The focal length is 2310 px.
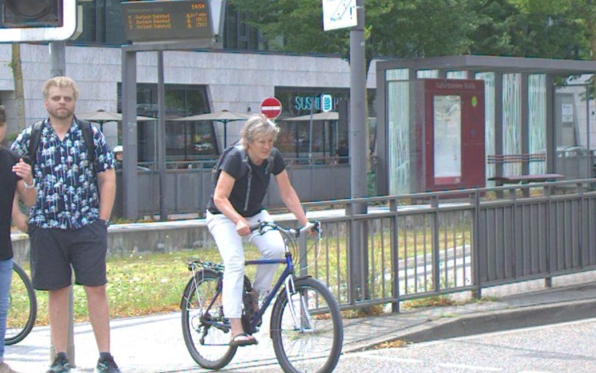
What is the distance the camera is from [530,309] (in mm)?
19365

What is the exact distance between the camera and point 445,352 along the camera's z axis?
56.1ft

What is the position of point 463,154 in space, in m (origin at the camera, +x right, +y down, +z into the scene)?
(3.20, -0.62, 45.14)

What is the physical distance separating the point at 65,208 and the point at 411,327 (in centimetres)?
416

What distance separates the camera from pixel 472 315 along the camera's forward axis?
60.7 ft

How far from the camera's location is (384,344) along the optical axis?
1714 centimetres

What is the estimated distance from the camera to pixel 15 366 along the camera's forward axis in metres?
14.3

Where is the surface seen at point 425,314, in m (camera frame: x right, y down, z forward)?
(1.03, 1.03, 18.76)

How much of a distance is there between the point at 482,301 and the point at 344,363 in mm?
5582

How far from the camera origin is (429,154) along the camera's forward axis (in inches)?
1762

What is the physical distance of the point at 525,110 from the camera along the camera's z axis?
4788cm

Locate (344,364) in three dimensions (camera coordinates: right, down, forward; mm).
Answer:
(294, 1108, 14516)

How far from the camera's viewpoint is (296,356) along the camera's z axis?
14906 mm

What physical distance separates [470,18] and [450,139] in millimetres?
19293

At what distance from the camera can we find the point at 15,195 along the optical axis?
45.9ft

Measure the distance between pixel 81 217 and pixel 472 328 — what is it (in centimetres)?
457

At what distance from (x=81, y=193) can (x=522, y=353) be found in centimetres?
406
